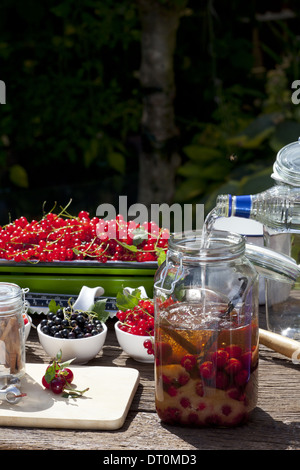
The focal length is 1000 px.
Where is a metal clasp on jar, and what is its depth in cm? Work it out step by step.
Location: (165, 273)
Opposite edges: (162, 291), (181, 254)
Size in pixels = √((181 - 162)² + (291 - 254)²) = 42 px
True size ≈ 5.4 cm
Depth = focal length · true size / size in pixels = 1000 · 5.4 / 42 = 128.6 cm
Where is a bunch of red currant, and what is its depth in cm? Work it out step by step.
Location: (139, 321)
Opposite edges: (133, 307), (152, 353)
Size in pixels = √((152 - 133)² + (353 - 307)²) = 50 px
True size ≈ 7.3 cm
Depth = focal length · true size / size in pixels = 1000 · 7.3 / 50 = 146.0 cm
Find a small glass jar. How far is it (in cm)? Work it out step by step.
Location: (206, 331)
Opposite edges: (204, 425), (212, 231)
Size in pixels = √((212 - 204)² + (425 - 231)²) = 194 px
True size ≈ 24.7 cm
Depth = focal length · true size / size in pixels = 1000 · 24.7 / 194 = 127.3 cm
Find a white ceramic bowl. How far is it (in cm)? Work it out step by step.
Location: (73, 346)
Opposite edges: (41, 344), (102, 346)
Size in pixels = √((102 - 41)² + (346 - 344)²) = 61 px
True size ≈ 8.8 cm
Depth = focal length · true size / size in pixels = 1000 · 8.8 / 61 = 144.3 cm
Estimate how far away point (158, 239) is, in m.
1.628
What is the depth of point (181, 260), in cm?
126.7
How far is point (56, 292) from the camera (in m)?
1.637
